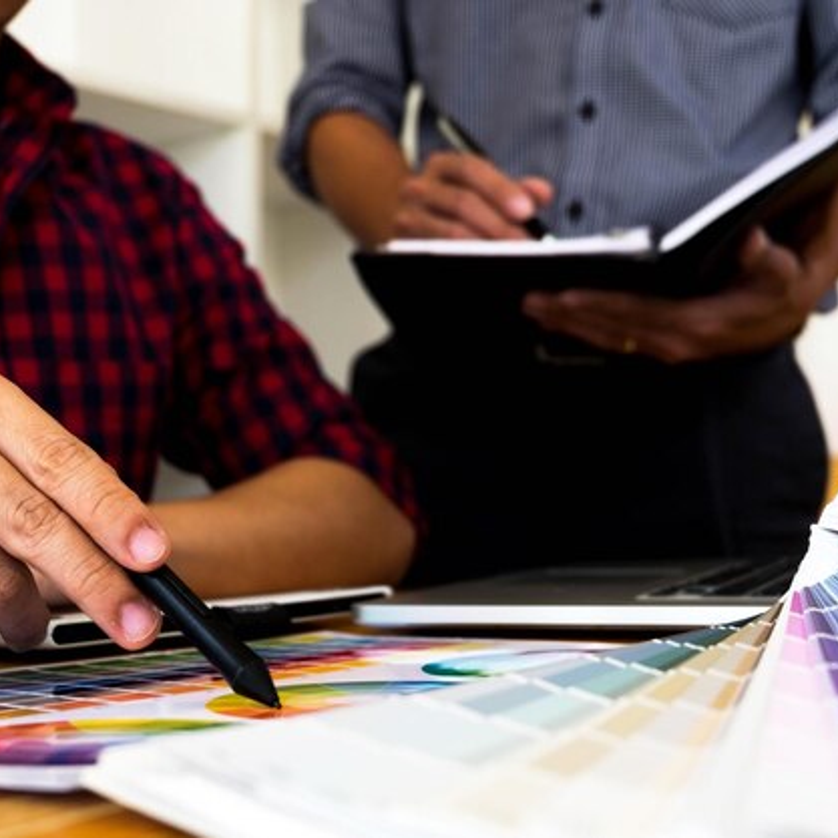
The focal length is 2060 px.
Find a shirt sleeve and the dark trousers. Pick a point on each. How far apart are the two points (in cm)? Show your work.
Shirt sleeve: pixel (250, 372), depth ≈ 173.1 cm
Dark trousers: pixel (597, 459), depth ≈ 171.6 cm
Gap in the image plane ≈ 30.0 cm
Depth gap = 173.1 − 171.6 = 1.5 cm
Total distance = √(gap in the image plane² + depth gap²) = √(30.0² + 1.5²) = 30.0 cm
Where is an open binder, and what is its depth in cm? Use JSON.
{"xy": [609, 262], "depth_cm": 138.9}
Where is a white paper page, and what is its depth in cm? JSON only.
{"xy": [531, 246], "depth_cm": 136.6}
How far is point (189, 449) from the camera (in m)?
1.787
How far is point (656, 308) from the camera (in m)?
1.541
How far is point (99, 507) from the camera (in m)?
0.945
